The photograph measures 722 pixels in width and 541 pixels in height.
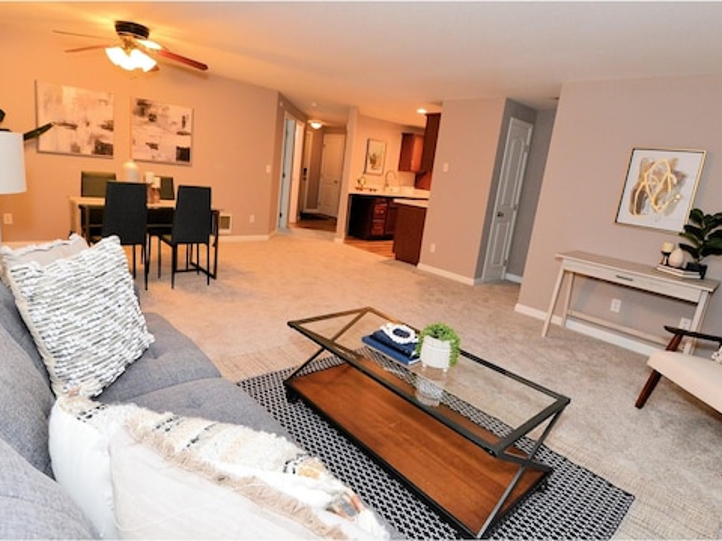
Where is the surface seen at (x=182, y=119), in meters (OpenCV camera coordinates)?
(-2.30, -1.95, 5.63)

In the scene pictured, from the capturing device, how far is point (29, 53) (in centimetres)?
447

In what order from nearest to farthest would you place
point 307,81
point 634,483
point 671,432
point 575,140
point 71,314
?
1. point 71,314
2. point 634,483
3. point 671,432
4. point 575,140
5. point 307,81

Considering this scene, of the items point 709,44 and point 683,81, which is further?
point 683,81

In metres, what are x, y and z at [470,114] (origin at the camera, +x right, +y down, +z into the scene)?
(1.36, -1.94, 5.42)

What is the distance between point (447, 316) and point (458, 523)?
108 inches

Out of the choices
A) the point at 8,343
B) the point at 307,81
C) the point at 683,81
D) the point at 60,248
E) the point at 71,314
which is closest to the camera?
the point at 8,343

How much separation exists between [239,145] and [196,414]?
18.0 feet

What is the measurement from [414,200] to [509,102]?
2.59m

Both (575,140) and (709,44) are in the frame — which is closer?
(709,44)

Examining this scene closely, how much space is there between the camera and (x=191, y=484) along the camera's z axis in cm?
65

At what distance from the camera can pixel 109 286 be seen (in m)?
1.52

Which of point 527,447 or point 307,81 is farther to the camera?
point 307,81

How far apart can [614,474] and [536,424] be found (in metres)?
0.84

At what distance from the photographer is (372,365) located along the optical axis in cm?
205

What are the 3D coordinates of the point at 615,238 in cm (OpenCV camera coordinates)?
(232, -29, 394)

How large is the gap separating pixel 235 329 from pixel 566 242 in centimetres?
321

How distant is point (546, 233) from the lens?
174 inches

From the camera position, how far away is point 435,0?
2471 millimetres

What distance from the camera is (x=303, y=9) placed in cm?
286

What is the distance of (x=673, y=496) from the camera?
198 centimetres

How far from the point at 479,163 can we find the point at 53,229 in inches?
198

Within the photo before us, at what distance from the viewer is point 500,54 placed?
3387 mm
